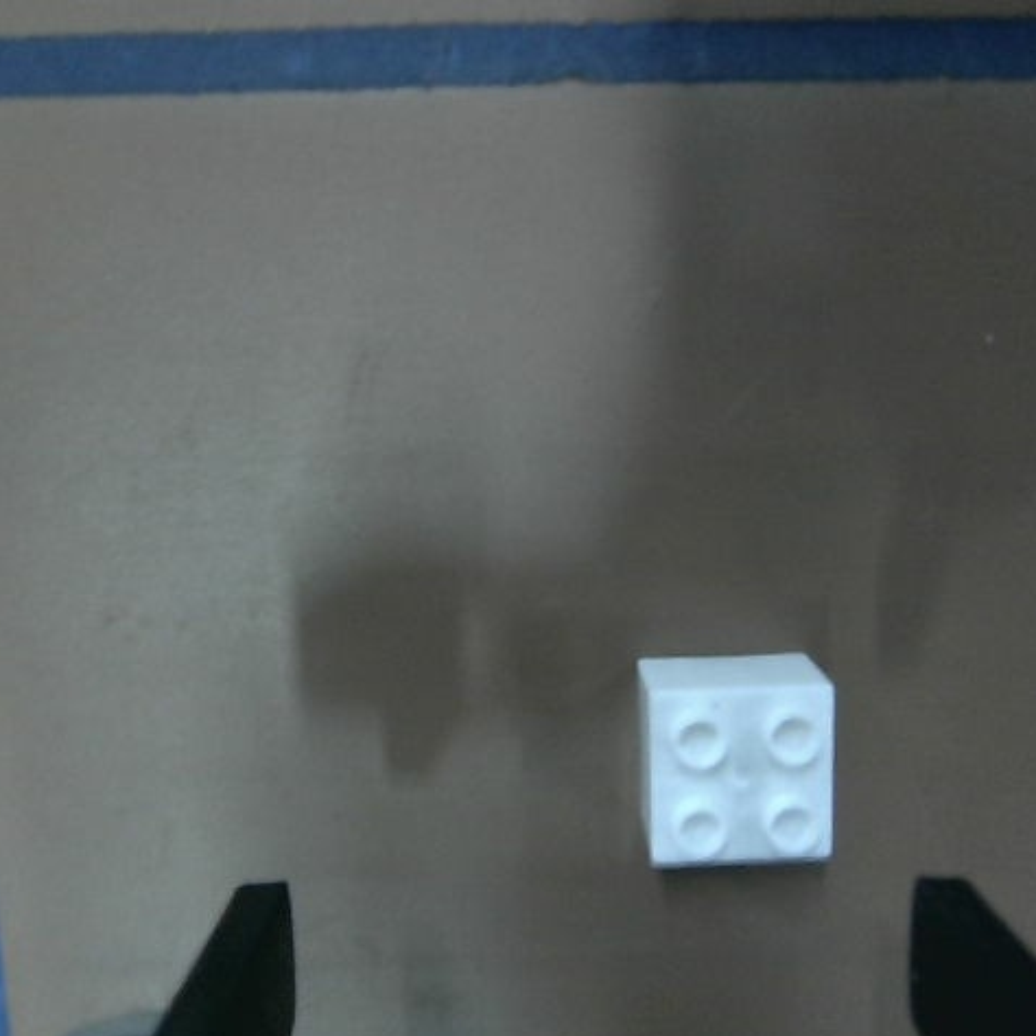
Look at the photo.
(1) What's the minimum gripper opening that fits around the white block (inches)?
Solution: Around 1.2 inches.
